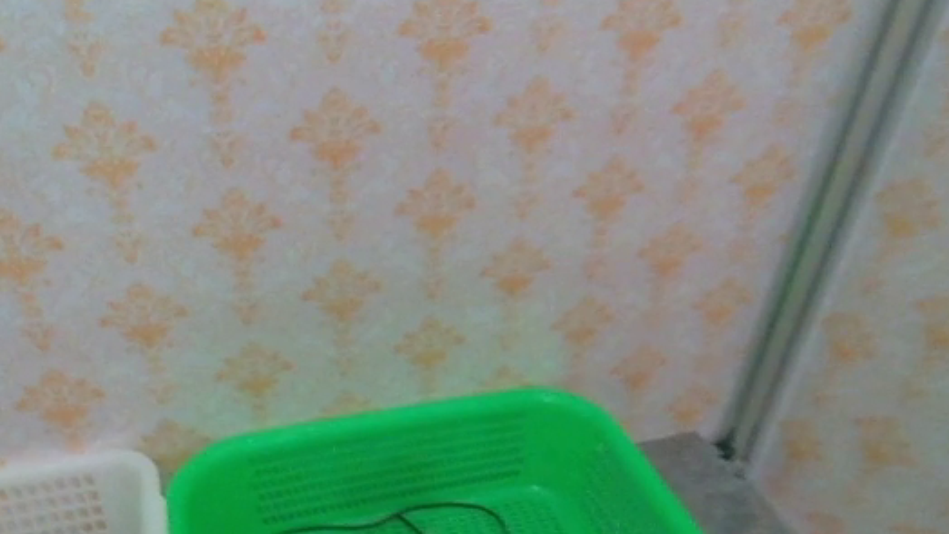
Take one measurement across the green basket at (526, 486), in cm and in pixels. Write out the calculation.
Physical size: about 38.0 cm
Edge pixels: (171, 532), (693, 522)
Apparent size = sqrt((693 - 171)^2 + (532 - 522)^2) = 522 px
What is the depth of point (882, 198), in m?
0.57
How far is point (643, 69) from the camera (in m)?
0.51
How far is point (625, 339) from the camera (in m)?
0.66
